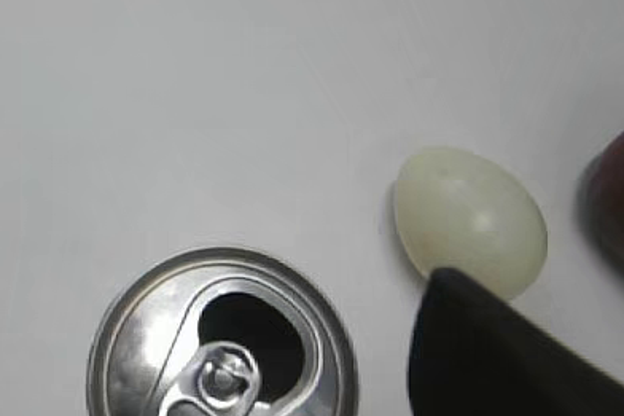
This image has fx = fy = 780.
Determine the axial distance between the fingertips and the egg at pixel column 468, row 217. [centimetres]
10.3 centimetres.

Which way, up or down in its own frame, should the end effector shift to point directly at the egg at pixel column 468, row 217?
Down.

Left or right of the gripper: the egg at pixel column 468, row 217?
Right.

